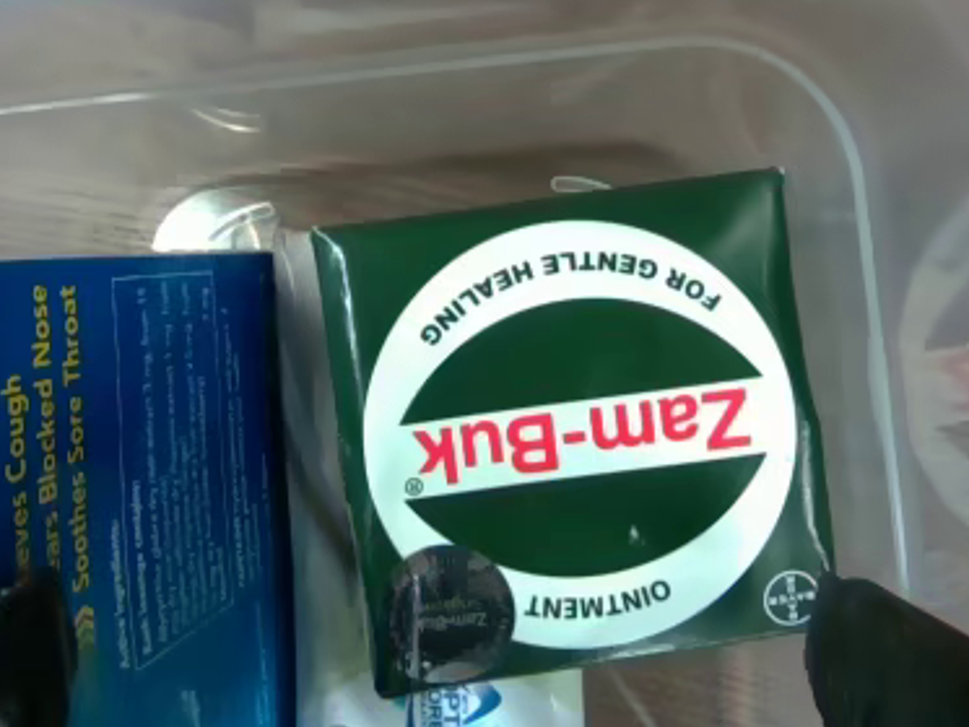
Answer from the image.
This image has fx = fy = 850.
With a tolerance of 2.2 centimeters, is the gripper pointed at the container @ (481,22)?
no
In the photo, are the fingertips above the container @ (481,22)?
No.
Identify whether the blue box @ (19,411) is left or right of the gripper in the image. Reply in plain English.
To grasp the blue box @ (19,411), the jaws have to slide left.
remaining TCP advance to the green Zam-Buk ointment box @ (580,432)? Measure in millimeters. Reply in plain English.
To be level with the green Zam-Buk ointment box @ (580,432), the gripper must still advance 18 millimeters.
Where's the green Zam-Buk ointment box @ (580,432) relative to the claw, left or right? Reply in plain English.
Aligning the TCP with the green Zam-Buk ointment box @ (580,432) requires a shift to the right.
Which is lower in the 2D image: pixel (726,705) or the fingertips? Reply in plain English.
Pixel (726,705) is lower in the 2D image.
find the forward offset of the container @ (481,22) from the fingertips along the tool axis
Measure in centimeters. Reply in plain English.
The fingertips would draw level with the container @ (481,22) after a forward move of 10 centimeters.
